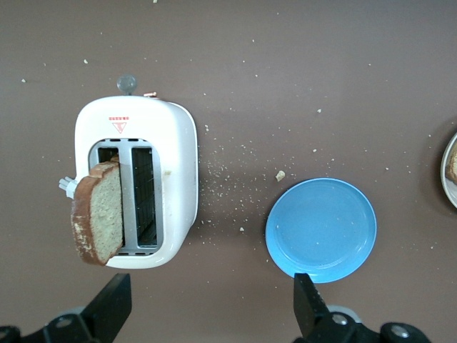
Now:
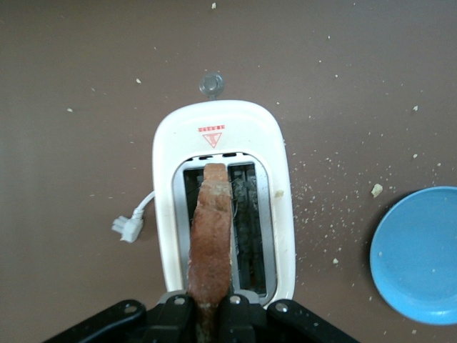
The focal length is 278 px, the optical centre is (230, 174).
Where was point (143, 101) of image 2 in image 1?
[90, 80]
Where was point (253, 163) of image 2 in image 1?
[150, 148]
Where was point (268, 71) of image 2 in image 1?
[199, 65]
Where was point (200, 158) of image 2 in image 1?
[110, 140]
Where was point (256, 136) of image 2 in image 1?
[153, 127]
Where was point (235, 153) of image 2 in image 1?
[137, 139]
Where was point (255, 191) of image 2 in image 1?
[153, 168]
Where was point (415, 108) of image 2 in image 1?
[319, 110]
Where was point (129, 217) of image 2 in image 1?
[73, 178]
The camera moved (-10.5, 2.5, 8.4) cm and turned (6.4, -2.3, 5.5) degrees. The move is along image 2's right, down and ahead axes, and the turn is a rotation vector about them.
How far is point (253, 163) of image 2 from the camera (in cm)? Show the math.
Match in image 1: (150, 148)
Lens distortion: small
Corrected for the turn = (150, 148) rotated by (-6.4, 2.3, -5.5) degrees = (162, 186)
Shift in x = 162 - 253 = -91 px
Pixels from centre = 162 - 230 = -68 px
Depth = (focal length * move right - pixels from centre * move ahead) / shift = (278 * (-10.5) - (-68) * 8.4) / (-91) = (-2919 - (-571.2)) / (-91) = -2347.8 / (-91) = 25.8 cm
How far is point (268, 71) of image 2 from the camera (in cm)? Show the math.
Match in image 1: (199, 65)
Lens distortion: small
Corrected for the turn = (199, 65) rotated by (-6.4, 2.3, -5.5) degrees = (203, 103)
Shift in x = 203 - 268 = -65 px
Pixels from centre = 203 - 230 = -27 px
Depth = (focal length * move right - pixels from centre * move ahead) / shift = (278 * (-10.5) - (-27) * 8.4) / (-65) = (-2919 - (-226.8)) / (-65) = -2692.2 / (-65) = 41.4 cm
